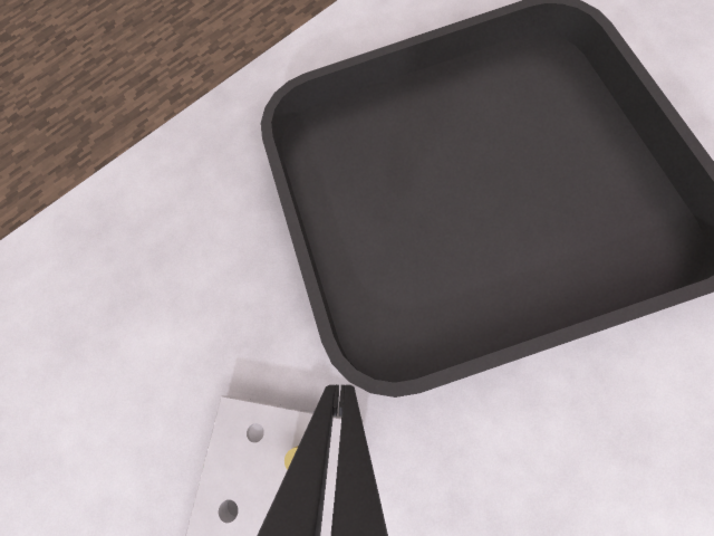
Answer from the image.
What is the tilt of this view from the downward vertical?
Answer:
18 degrees
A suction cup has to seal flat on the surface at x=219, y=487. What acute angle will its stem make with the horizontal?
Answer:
90 degrees
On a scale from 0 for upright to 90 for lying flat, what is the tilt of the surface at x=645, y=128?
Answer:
0 degrees
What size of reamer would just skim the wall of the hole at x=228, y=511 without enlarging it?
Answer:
11 millimetres
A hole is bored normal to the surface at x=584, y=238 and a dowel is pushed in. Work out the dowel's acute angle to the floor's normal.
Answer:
0 degrees
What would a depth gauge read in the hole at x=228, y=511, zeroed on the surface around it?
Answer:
12 millimetres
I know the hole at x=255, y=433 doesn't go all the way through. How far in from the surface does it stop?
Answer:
4 millimetres
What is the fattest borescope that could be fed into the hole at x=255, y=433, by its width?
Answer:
10 millimetres
